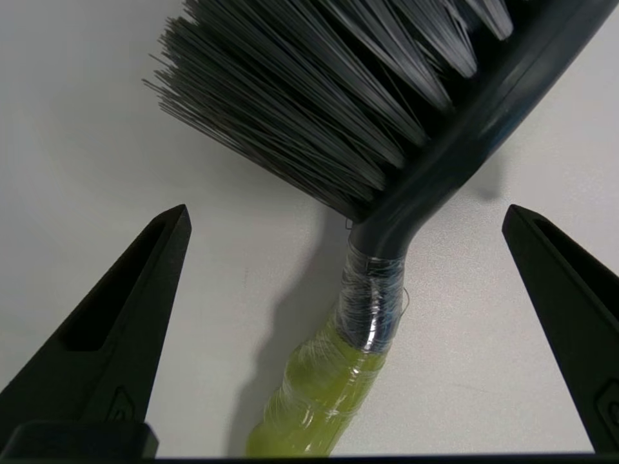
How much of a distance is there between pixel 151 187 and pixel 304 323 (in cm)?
7.3

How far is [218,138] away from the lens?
10.1 cm

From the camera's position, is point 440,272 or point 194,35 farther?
point 440,272

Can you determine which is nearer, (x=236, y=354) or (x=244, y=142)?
(x=244, y=142)

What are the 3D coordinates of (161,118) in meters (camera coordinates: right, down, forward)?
(-0.046, -0.036, 0.132)

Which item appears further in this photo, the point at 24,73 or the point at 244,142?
the point at 24,73

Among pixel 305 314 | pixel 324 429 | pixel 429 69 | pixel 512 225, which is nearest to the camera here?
pixel 429 69

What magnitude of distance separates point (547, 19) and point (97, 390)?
0.099 meters

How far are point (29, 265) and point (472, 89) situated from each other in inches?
6.18

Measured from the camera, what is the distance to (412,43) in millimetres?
76

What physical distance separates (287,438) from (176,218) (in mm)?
85

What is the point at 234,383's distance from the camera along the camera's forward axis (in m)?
0.170

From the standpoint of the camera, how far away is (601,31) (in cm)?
11.9

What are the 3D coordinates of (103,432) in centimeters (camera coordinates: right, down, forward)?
(-2.8, 2.8, 5.7)

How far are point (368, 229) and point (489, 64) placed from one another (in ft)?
0.145

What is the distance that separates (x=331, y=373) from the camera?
12.6cm

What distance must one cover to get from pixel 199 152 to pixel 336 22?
72 mm

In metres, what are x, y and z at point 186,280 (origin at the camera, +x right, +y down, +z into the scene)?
(-0.045, 0.018, 0.153)

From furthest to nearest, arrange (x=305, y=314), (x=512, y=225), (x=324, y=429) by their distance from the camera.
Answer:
(x=305, y=314)
(x=324, y=429)
(x=512, y=225)

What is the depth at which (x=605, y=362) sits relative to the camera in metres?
0.077

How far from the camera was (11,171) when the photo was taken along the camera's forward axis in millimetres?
140

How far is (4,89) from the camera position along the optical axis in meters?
0.130

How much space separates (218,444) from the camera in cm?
18.3
